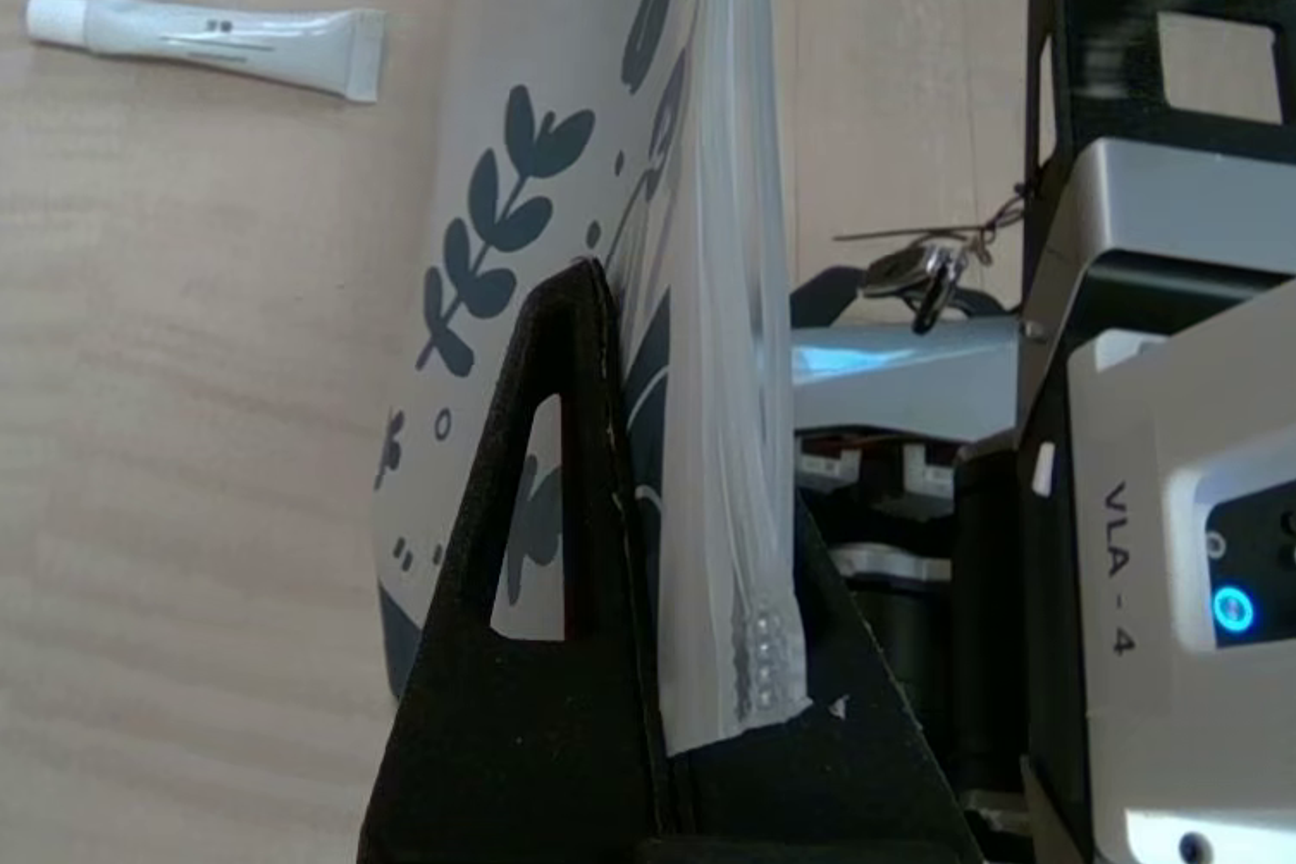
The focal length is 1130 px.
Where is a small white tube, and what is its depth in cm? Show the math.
Location: (314, 50)
Endpoints: (33, 38), (380, 56)
Apparent span = √((380 − 33)² + (56 − 38)²) = 347 px
Actual span ≈ 7.4 cm
Depth = focal length × actual span ÷ apparent span = 1130 × 7.4 ÷ 347 = 24.1 cm
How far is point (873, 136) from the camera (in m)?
1.150
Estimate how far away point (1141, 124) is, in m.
0.469
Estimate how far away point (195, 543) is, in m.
0.213
